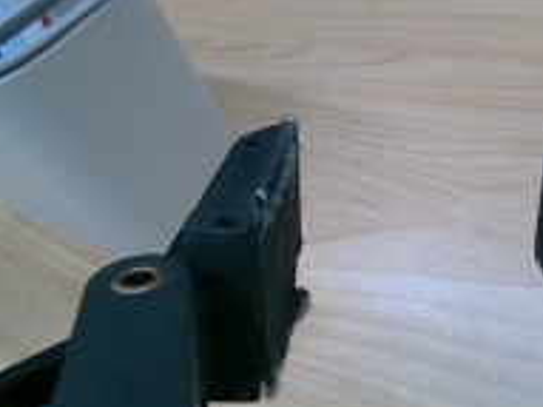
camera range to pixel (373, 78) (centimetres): 31.0
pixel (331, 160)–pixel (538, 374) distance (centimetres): 13.4
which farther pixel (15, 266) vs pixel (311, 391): pixel (15, 266)
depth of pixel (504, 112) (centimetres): 25.7
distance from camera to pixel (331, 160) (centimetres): 28.3
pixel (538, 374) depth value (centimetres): 18.4
